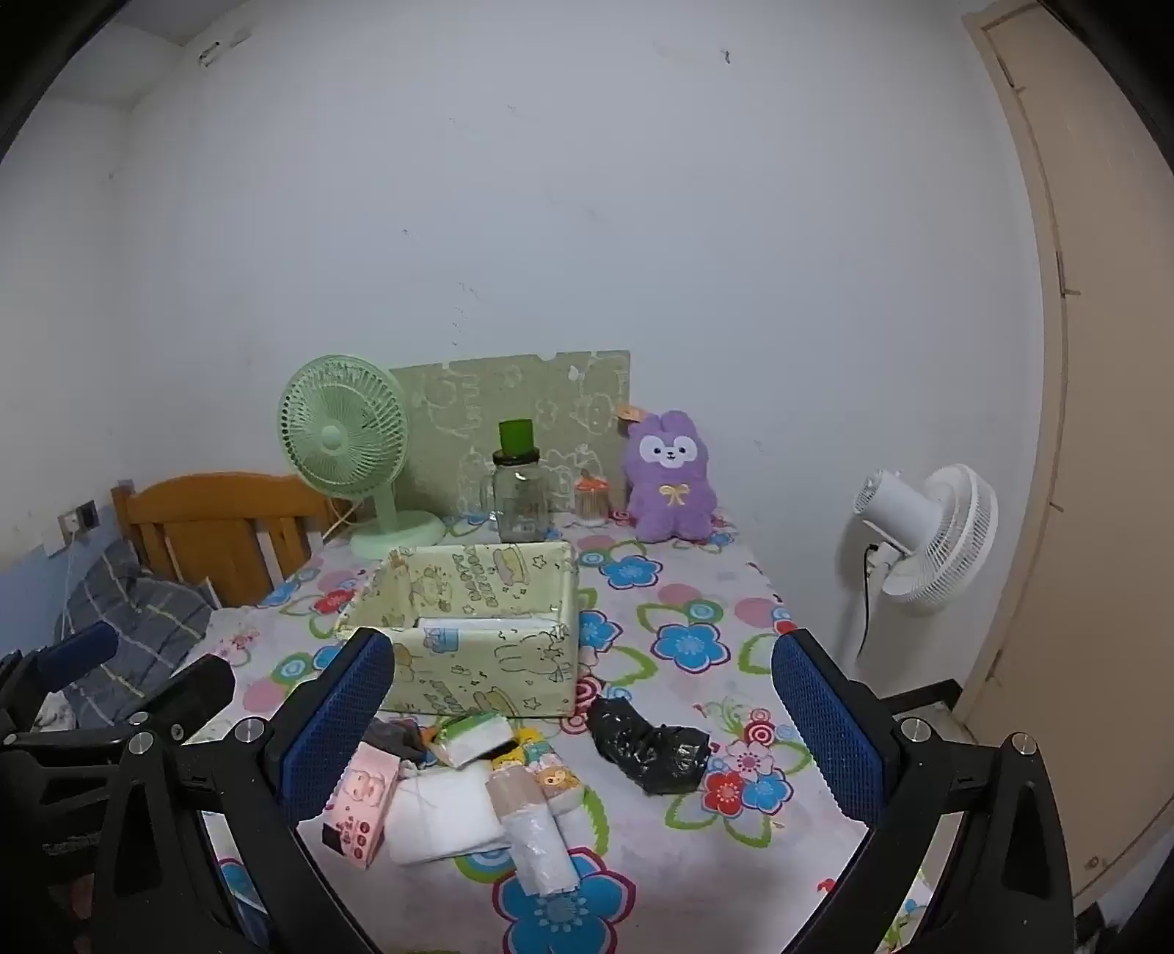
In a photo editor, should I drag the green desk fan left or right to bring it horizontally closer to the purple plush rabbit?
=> Right
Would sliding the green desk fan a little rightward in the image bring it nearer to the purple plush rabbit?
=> Yes
